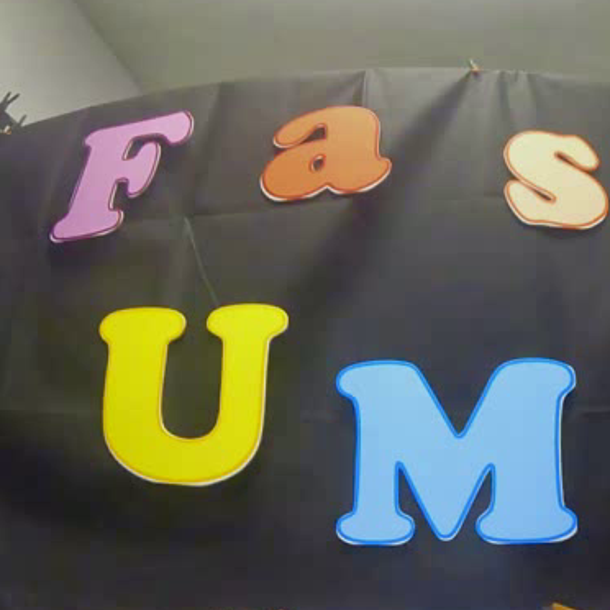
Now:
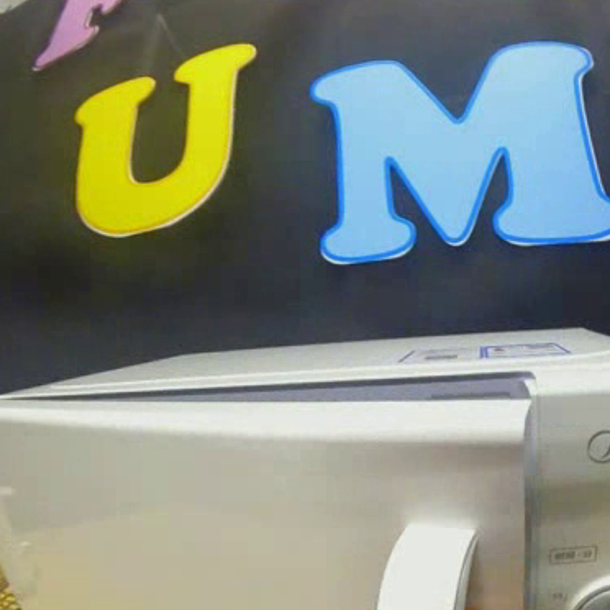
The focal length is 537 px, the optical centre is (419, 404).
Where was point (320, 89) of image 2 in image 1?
[344, 380]
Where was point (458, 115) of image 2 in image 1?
[459, 429]
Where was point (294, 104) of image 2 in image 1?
[318, 374]
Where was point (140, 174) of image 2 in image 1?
[172, 425]
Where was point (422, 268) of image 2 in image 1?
[416, 552]
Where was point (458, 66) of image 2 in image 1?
[464, 374]
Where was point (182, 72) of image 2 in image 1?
[215, 322]
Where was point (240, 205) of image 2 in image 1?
[265, 470]
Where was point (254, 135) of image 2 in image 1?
[282, 406]
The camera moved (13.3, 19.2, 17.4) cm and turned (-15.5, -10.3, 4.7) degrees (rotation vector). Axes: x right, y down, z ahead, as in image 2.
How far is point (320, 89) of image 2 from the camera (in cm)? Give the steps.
In image 1: (344, 380)
Lens distortion: too large to triangulate
Estimated depth ~ 52.1 cm
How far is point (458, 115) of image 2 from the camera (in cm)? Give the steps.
In image 1: (459, 429)
Lens distortion: too large to triangulate
Estimated depth ~ 50.4 cm
